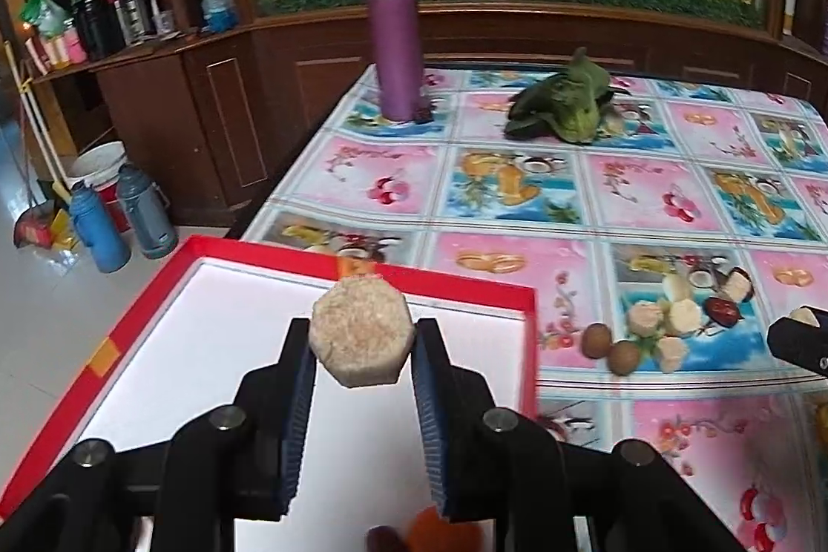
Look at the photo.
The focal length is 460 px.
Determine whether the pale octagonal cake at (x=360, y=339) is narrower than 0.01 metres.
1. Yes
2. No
2
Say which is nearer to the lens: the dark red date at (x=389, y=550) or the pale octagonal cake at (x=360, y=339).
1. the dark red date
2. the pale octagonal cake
2
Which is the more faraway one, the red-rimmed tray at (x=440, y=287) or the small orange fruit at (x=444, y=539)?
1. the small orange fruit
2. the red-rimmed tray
2
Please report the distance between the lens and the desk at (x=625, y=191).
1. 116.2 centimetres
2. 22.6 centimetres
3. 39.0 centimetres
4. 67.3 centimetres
3
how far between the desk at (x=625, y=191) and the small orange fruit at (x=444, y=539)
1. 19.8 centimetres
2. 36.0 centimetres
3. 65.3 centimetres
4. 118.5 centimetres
2
